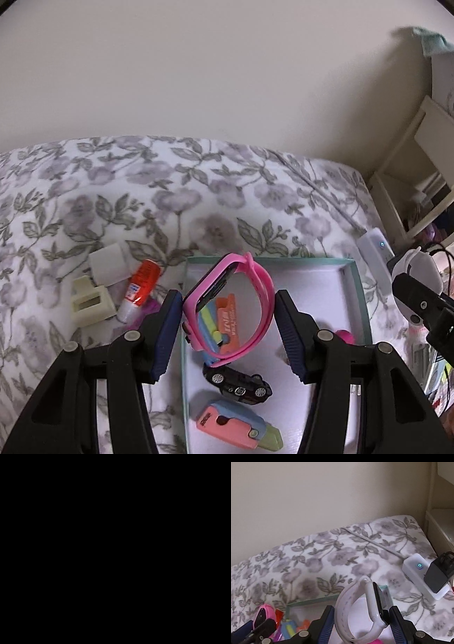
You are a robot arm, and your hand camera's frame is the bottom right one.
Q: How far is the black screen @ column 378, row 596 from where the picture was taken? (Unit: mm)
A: 103mm.
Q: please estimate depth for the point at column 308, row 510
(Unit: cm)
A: 42.2cm.
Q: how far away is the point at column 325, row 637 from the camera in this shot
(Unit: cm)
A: 8.0cm.
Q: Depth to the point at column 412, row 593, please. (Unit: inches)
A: 9.5in.
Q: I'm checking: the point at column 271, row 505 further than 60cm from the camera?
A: Nope.
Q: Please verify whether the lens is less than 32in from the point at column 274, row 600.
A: Yep.
